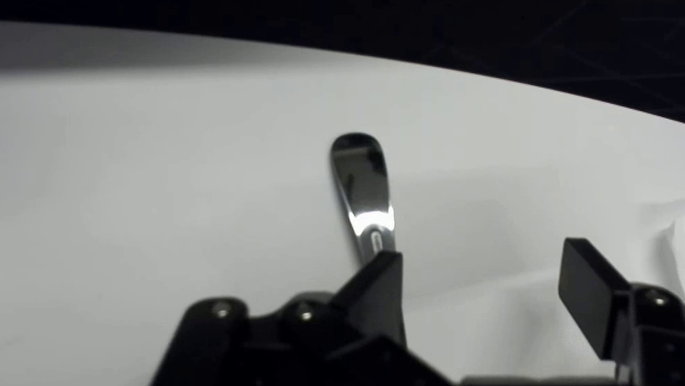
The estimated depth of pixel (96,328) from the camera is 0.15 m.
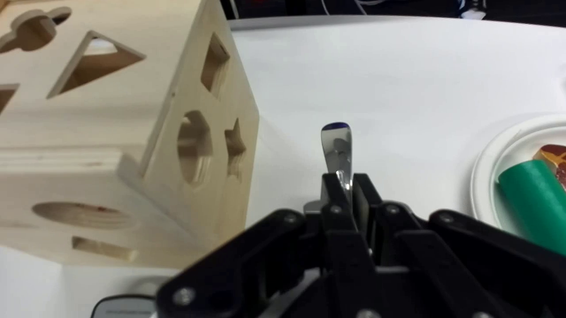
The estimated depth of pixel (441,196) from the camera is 0.23 m.
